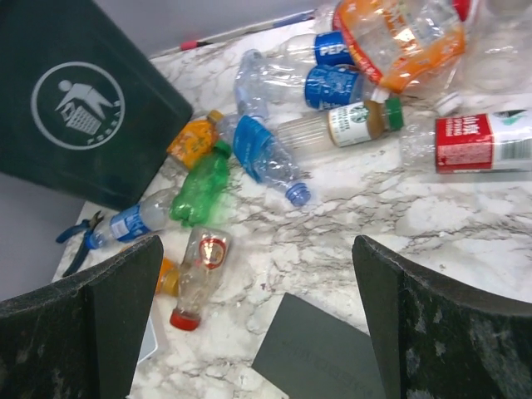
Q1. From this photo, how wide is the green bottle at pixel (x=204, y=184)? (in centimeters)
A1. 5.8 cm

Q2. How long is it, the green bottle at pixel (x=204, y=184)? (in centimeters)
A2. 15.5 cm

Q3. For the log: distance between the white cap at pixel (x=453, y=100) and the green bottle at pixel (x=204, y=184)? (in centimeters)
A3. 36.0 cm

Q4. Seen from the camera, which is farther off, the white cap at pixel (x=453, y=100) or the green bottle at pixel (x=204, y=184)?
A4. the green bottle

